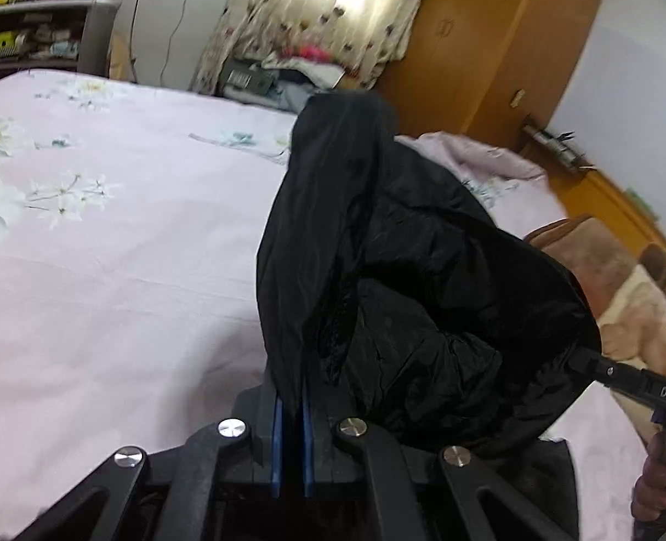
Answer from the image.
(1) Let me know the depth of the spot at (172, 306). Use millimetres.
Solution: 286
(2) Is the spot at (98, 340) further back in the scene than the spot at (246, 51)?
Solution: No.
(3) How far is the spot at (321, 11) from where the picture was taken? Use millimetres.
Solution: 1342
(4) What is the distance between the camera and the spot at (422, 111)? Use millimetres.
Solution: 1407
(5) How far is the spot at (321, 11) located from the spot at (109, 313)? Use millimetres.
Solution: 1724
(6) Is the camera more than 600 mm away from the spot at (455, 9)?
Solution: Yes.
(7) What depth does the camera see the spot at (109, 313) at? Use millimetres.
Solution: 246
